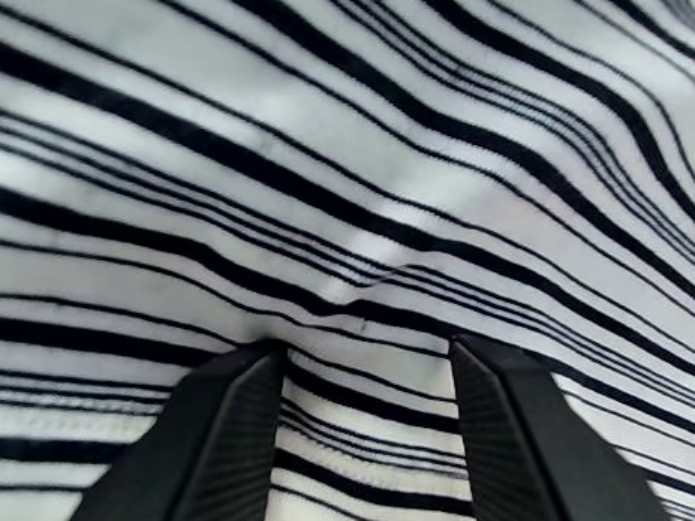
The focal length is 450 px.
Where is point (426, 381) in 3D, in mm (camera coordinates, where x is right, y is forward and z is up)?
(19, 105, -29)

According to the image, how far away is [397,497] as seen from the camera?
0.358ft

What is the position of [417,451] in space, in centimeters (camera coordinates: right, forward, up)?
(1.7, 10.9, -4.7)

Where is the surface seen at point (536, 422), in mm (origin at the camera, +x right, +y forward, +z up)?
(27, 62, -23)

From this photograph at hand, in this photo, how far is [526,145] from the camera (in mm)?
95

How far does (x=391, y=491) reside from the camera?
109 mm

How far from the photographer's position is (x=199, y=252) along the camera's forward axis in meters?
0.08

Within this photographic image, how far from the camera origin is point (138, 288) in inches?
3.25

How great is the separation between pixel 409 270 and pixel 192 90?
5.2cm

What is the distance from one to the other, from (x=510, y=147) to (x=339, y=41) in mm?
40

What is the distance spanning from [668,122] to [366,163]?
0.07m

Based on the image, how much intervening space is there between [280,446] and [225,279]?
4.2cm

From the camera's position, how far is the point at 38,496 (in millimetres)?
83

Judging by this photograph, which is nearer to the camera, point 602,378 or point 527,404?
point 527,404

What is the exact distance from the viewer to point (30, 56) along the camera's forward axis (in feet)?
0.24

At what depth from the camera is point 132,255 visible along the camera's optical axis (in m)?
0.08

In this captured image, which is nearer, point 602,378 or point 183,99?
point 183,99

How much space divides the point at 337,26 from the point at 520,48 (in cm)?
3.7

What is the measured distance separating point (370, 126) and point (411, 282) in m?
0.03

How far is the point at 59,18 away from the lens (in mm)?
72

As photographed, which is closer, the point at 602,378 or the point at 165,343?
the point at 165,343
